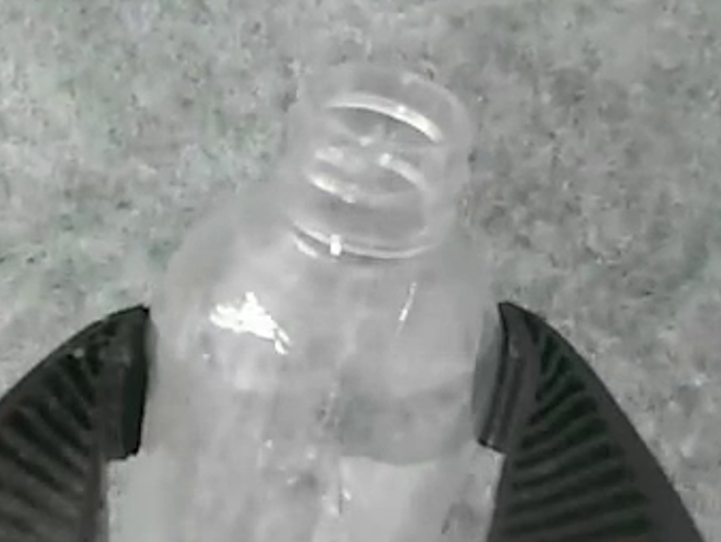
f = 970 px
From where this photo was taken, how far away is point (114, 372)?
approximately 0.117 m

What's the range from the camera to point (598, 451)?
approximately 0.107 m

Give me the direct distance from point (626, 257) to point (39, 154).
approximately 0.100 m

